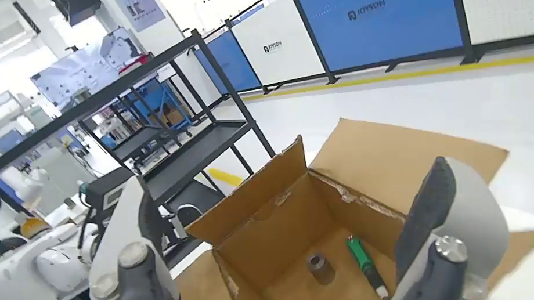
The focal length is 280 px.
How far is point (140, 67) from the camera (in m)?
0.805
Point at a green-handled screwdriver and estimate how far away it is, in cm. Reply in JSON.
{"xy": [356, 248], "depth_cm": 50.1}
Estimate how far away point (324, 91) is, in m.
3.182
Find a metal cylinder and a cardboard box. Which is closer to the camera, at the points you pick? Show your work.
Metal cylinder: pixel (320, 267), depth ≈ 48.6 cm
Cardboard box: pixel (271, 291), depth ≈ 54.7 cm
Depths: 48.6 < 54.7
Closer to the camera: metal cylinder
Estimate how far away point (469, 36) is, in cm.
207.7
